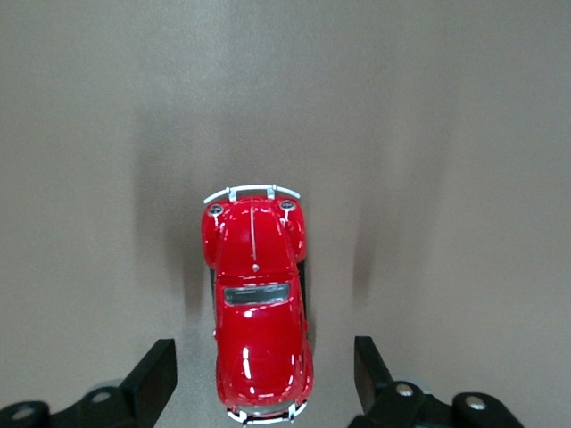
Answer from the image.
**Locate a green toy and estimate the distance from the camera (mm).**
I can't tell, because I don't see any green toy.

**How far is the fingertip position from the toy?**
About 34 millimetres.

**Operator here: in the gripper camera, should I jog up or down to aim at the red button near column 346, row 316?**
I don't see any red button in this image.

